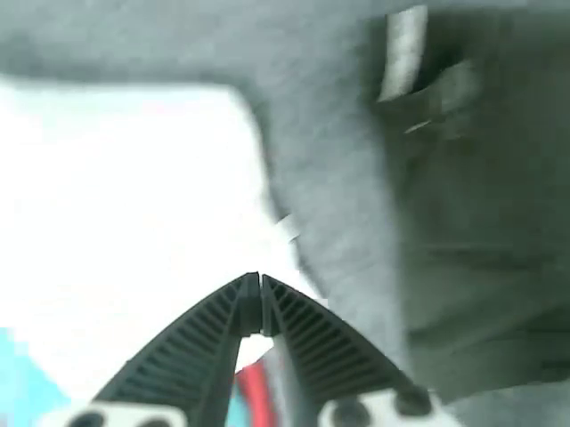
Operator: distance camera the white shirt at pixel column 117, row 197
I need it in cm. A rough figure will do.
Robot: approx. 19 cm
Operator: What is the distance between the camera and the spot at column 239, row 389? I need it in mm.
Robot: approx. 250 mm
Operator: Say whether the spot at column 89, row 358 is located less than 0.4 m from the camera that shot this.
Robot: yep
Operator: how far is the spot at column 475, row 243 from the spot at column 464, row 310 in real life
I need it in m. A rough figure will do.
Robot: approx. 0.04 m
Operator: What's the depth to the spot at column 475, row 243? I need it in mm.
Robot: approx. 232 mm
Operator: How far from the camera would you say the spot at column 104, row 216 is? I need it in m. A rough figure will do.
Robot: approx. 0.18 m
